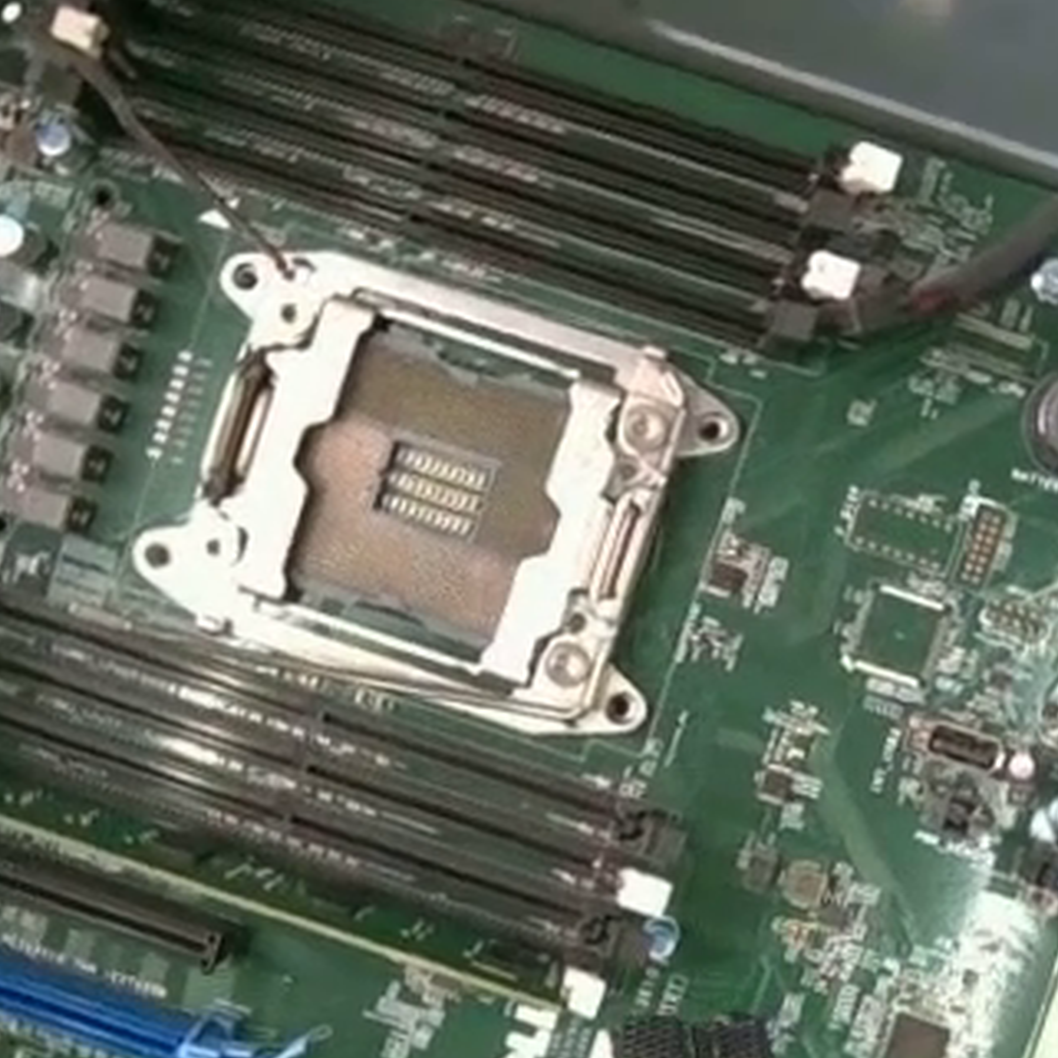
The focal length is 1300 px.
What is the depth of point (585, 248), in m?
0.246
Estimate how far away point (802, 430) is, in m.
0.247
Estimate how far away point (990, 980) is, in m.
0.249
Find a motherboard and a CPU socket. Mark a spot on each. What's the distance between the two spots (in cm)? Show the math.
Motherboard: at (288, 588), depth ≈ 24.7 cm
CPU socket: at (420, 519), depth ≈ 24.8 cm
Gap in the image plane ≈ 2.8 cm
Depth gap = 24.8 − 24.7 = 0.1 cm
Distance = √(gap in the image plane² + depth gap²) = √(2.8² + 0.1²) = 2.8 cm
